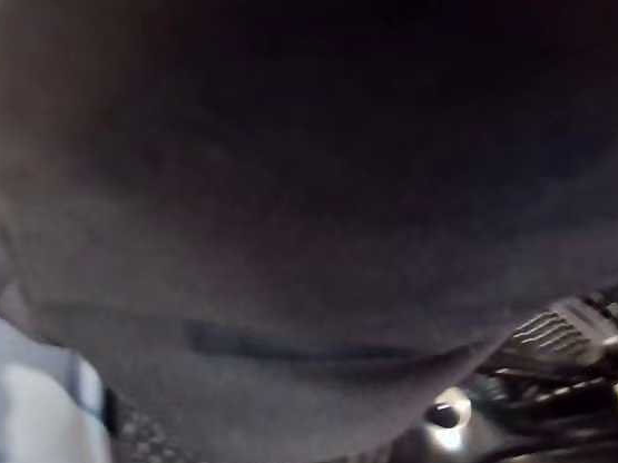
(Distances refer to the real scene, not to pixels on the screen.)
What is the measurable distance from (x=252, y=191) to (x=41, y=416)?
5.38 inches

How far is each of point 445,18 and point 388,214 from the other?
28mm

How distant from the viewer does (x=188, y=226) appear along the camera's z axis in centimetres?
6.1

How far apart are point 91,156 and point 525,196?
0.230 feet

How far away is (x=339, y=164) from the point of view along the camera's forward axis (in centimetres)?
5.5

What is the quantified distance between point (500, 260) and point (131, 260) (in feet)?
0.214

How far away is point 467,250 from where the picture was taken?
0.058 metres

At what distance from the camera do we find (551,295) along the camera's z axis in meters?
0.058

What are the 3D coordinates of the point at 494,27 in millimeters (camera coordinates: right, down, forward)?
(26, -28, 48)

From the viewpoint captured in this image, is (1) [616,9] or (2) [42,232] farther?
(2) [42,232]

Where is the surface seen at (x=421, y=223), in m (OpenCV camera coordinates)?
(0.019, -0.001, 0.056)

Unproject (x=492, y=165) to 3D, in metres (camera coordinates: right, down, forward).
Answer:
(0.028, -0.010, 0.052)

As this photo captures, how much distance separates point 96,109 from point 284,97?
30 millimetres

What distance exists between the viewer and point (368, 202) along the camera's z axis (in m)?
0.056

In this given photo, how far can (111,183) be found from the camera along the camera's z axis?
6.1 centimetres

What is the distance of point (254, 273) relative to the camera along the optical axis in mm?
62

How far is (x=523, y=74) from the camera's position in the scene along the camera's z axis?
4.9 cm

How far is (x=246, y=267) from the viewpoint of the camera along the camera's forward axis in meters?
0.061
